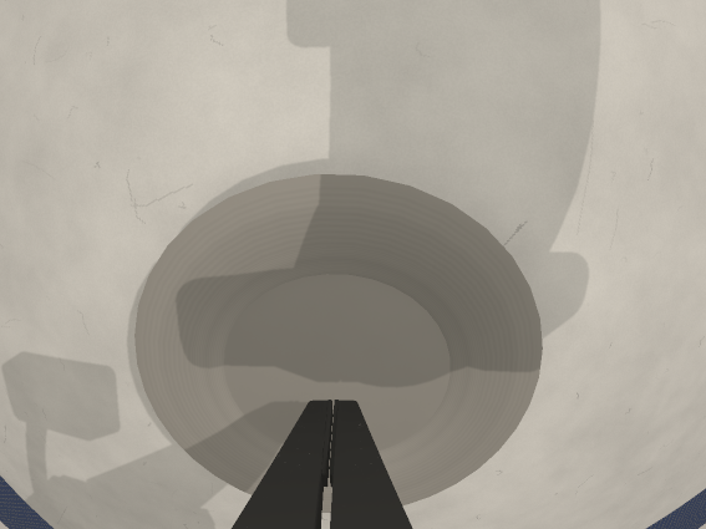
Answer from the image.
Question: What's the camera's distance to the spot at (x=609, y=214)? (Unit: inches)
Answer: ~5.2 inches

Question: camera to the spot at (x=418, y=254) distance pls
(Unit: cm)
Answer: ~12.5 centimeters

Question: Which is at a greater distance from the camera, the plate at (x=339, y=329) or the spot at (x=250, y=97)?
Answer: the plate at (x=339, y=329)

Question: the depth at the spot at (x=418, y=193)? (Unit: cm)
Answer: ~11.5 centimeters

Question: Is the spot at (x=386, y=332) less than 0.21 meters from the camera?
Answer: yep

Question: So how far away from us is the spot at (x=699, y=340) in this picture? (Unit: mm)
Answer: ~154 millimeters

